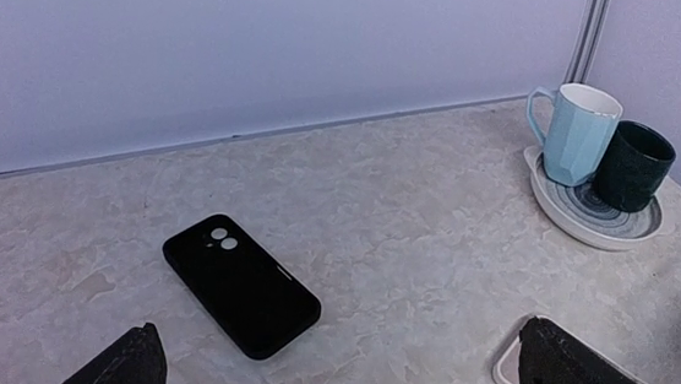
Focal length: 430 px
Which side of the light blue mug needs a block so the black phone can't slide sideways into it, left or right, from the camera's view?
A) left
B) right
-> A) left
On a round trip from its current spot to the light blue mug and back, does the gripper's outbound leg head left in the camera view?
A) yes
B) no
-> B) no
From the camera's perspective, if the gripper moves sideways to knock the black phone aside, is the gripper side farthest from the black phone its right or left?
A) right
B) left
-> A) right
